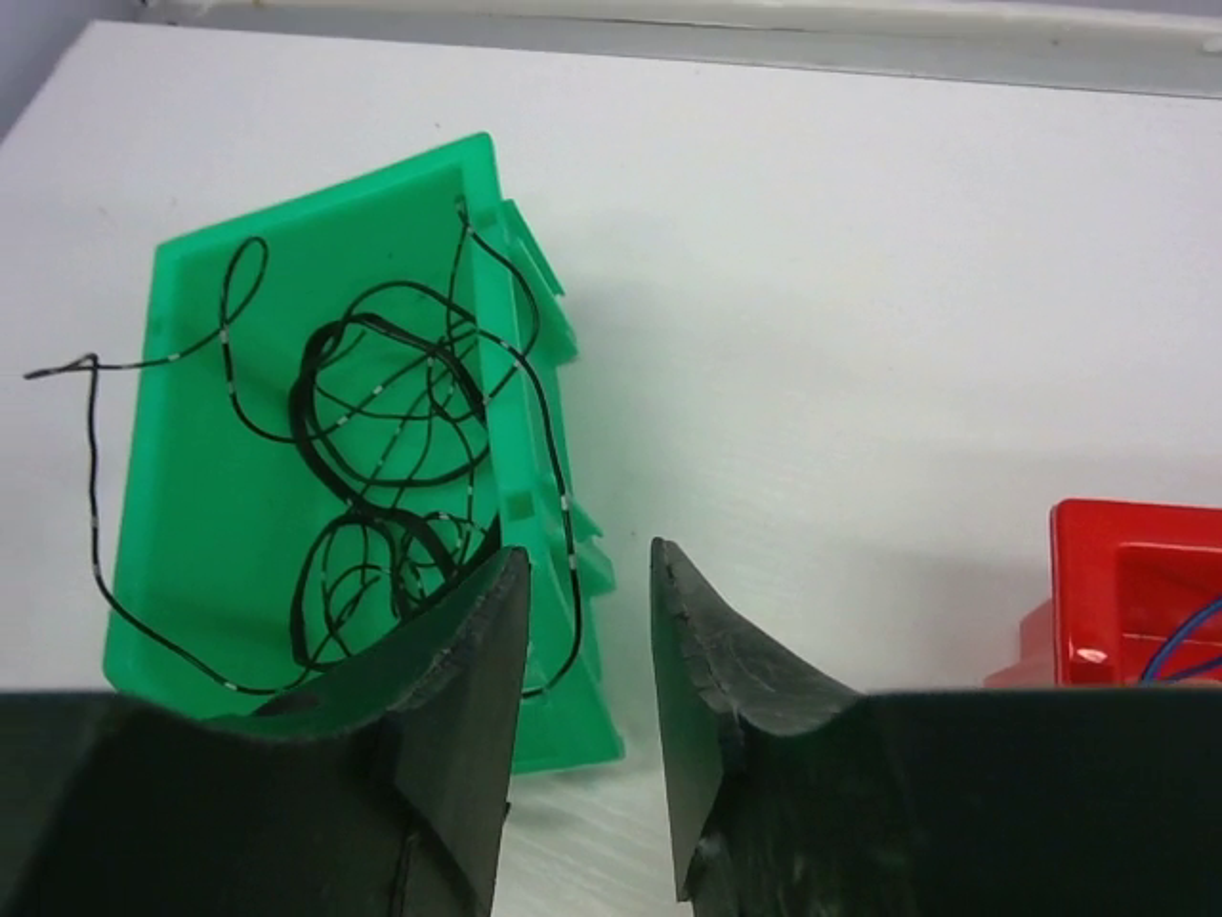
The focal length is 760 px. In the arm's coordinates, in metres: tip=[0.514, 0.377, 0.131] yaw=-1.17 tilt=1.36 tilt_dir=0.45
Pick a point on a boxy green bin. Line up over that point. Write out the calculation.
Boxy green bin: at (226, 507)
Where the gripper would land: (681, 665)
Gap right in the image ≈ -0.131 m
Gap up in the image ≈ 0.046 m
Image right, in the arm's axes = (cos(yaw), sin(yaw)) = (cos(-1.17), sin(-1.17)) = (0.390, -0.921)
Image up, in the arm's axes = (-sin(yaw), cos(yaw)) = (0.921, 0.390)
Move = gap right * image right + gap up * image up = -0.131 * (0.390, -0.921) + 0.046 * (0.921, 0.390) = (-0.009, 0.139) m
Goal = tip + move = (0.514, 0.377) + (-0.009, 0.139) = (0.505, 0.516) m
Distance to move = sqrt((-0.009)^2 + 0.139^2) = 0.139 m
Lined up before the move (within 0.02 m)? 0.139 >= 0.02, so no
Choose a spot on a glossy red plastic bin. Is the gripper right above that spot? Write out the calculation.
Glossy red plastic bin: at (1135, 564)
Where the gripper would land: (681, 665)
Gap right in the image ≈ 0.101 m
Gap up in the image ≈ -0.005 m (measured in the arm's xy plane; from this camera angle, the point appears above the landing spot)
Image right, in the arm's axes = (cos(yaw), sin(yaw)) = (cos(-1.17), sin(-1.17)) = (0.390, -0.921)
Image up, in the arm's axes = (-sin(yaw), cos(yaw)) = (0.921, 0.390)
Move = gap right * image right + gap up * image up = 0.101 * (0.390, -0.921) + (-0.005) * (0.921, 0.390) = (0.035, -0.095) m
Goal = tip + move = (0.514, 0.377) + (0.035, -0.095) = (0.549, 0.282) m
Distance to move = sqrt(0.035^2 + (-0.095)^2) = 0.101 m
Lined up (within 0.02 m)? 0.101 >= 0.02, so no
